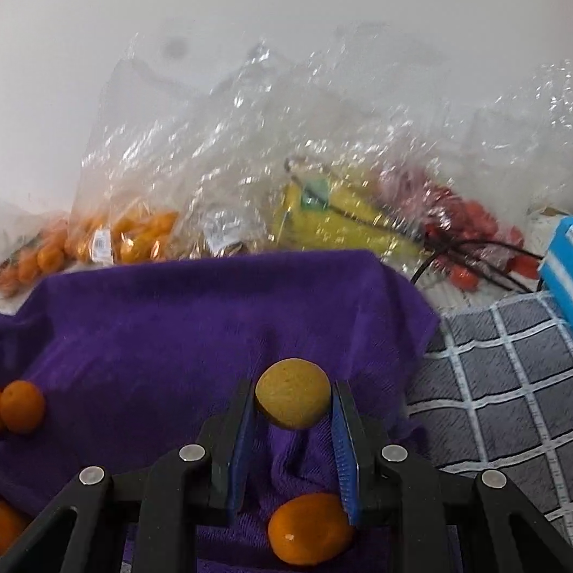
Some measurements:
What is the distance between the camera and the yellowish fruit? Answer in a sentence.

The yellowish fruit has a depth from the camera of 10.9 centimeters.

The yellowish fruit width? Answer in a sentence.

Measured across, the yellowish fruit comes to 2.6 centimeters.

